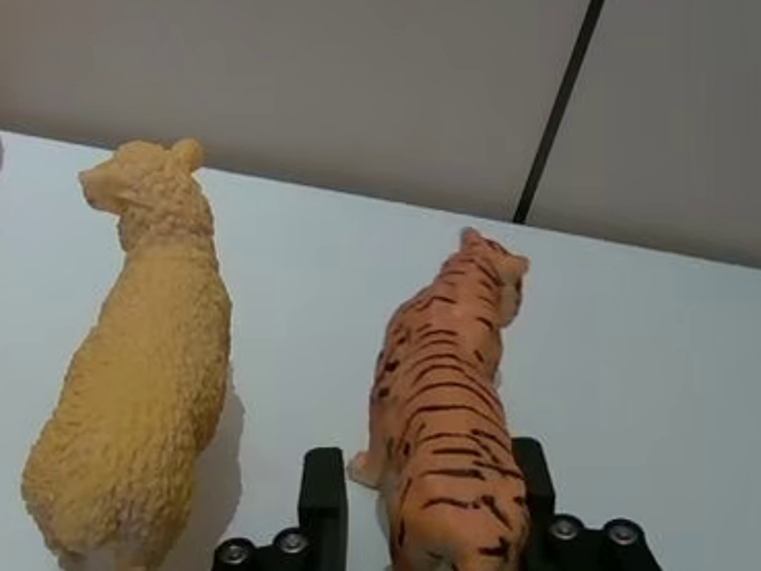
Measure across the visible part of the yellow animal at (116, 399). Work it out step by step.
Real size ~ 2.8 cm
Opposite edges: (60, 388), (219, 420)
Size in the image = sqrt((219 - 60)**2 + (420 - 388)**2) = 162 px
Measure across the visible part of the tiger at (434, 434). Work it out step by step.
Real size ~ 2.9 cm
Opposite edges: (370, 434), (510, 434)
Size in the image = 510 - 370 = 140 px
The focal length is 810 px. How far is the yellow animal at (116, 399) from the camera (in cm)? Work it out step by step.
Depth = focal length * real size / size in the image = 810 * 2.8 / 162 = 14.0 cm
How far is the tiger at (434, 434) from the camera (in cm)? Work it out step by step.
Depth = focal length * real size / size in the image = 810 * 2.9 / 140 = 16.8 cm
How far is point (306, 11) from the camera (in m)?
0.27
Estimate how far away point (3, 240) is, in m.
0.24
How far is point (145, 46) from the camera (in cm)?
27.8
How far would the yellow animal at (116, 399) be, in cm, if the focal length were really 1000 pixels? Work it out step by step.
Depth = focal length * real size / size in the image = 1000 * 2.8 / 162 = 17.3 cm
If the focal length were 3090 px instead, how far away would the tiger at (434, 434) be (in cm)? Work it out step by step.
Depth = focal length * real size / size in the image = 3090 * 2.9 / 140 = 64.0 cm
